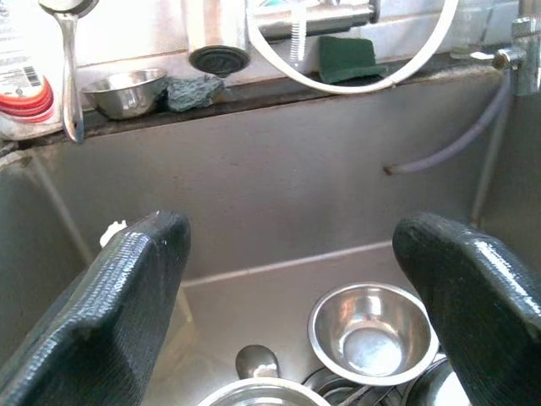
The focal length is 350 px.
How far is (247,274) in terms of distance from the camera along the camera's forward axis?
1.475 ft

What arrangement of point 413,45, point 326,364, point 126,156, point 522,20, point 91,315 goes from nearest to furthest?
point 91,315 → point 522,20 → point 326,364 → point 126,156 → point 413,45

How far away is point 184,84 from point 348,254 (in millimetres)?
297

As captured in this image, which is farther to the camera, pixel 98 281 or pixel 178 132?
pixel 178 132

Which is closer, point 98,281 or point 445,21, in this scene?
point 98,281

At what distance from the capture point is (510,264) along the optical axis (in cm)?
6.5

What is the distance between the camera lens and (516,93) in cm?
25.3

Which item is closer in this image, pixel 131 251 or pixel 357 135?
pixel 131 251

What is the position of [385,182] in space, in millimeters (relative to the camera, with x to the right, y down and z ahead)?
(137, -24, 415)

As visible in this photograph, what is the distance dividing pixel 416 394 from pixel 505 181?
271 millimetres

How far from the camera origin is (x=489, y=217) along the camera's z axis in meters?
0.440

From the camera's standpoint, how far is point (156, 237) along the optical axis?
0.247 feet

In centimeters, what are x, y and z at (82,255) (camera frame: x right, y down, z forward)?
(-22.3, 6.3, 38.7)

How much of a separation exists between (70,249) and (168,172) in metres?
0.141

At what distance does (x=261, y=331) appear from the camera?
0.382m

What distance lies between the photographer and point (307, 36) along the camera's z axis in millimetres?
334

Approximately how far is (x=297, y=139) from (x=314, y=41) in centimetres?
11.1

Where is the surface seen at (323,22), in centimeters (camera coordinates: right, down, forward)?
(4.7, -17.4, 32.4)

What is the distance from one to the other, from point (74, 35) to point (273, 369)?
382 millimetres

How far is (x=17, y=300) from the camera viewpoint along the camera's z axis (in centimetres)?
27.8

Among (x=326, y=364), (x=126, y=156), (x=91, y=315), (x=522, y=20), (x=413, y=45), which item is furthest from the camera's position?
(x=413, y=45)

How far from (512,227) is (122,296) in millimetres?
469

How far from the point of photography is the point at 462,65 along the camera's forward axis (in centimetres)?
36.1
